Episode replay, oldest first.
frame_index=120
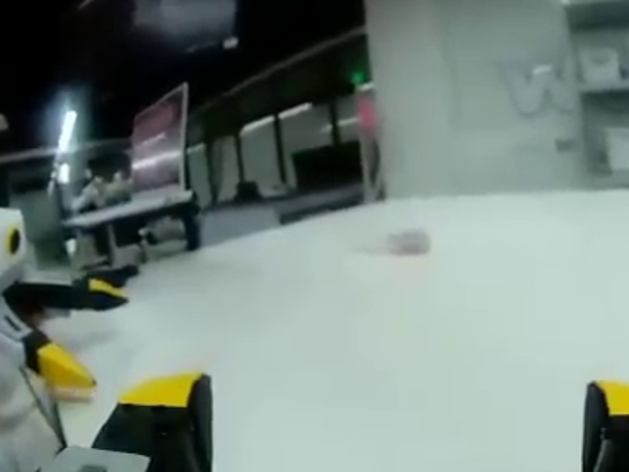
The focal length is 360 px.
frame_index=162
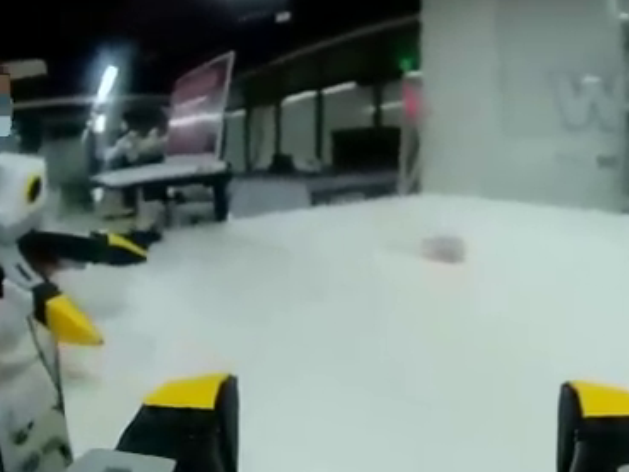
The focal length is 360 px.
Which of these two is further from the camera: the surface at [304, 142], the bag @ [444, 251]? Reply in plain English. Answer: the surface at [304, 142]
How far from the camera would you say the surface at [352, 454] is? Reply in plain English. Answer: 6.2 inches, roughly.
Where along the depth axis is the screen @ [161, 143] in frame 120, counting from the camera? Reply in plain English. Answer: Close to 31.7 inches.
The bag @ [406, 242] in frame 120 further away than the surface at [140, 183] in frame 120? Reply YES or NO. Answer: NO.
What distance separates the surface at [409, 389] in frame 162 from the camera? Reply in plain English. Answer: Its depth is about 8.2 inches.
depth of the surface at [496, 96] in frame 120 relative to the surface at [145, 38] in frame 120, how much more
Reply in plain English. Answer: 67.8 inches farther.
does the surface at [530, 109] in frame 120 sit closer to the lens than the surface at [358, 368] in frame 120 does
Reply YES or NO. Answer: NO.
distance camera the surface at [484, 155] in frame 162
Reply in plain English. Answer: 101.1 inches or so.
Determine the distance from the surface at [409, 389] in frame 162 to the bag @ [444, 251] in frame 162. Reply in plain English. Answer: approx 12.1 inches
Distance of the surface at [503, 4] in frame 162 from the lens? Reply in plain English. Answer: That's 89.0 inches.
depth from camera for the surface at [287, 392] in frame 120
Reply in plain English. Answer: Its depth is about 8.6 inches.
